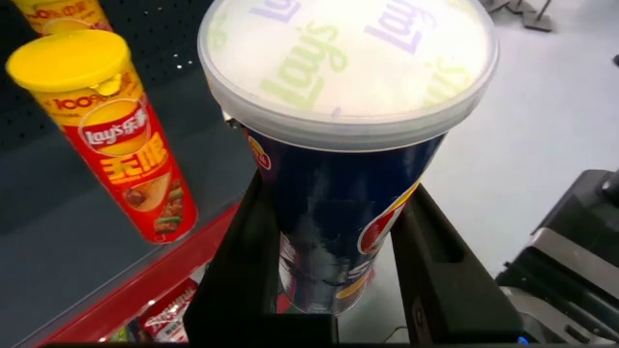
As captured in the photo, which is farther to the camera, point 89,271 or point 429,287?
point 89,271

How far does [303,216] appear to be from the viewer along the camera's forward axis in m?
0.081

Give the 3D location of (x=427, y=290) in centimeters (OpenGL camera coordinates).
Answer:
(2.8, -2.6, -7.3)

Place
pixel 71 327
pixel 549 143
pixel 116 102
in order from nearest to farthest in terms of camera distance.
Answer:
pixel 116 102 < pixel 71 327 < pixel 549 143

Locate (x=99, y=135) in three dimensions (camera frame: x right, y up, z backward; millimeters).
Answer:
(-149, 31, -225)

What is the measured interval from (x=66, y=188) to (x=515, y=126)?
2.133 meters

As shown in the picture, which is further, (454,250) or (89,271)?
(89,271)

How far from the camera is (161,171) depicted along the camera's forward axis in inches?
10.99

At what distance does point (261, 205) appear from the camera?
91 mm

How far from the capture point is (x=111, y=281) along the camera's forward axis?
32.0cm

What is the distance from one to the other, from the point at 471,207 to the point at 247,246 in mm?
1700

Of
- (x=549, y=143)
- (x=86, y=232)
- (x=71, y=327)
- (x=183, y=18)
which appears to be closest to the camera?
(x=71, y=327)

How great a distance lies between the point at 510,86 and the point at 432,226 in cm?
222.9

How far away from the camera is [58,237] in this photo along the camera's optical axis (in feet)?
1.171

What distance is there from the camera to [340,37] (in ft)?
0.203

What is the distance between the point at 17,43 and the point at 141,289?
353 mm

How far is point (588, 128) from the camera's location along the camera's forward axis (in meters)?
1.649

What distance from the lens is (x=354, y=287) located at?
0.120 metres

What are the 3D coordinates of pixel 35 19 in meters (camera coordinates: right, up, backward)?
(-0.258, 0.152, -0.298)

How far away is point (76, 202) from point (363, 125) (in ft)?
1.473

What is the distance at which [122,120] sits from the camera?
0.227 m

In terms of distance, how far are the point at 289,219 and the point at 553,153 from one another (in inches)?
77.48

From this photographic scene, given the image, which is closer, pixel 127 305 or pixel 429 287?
pixel 429 287
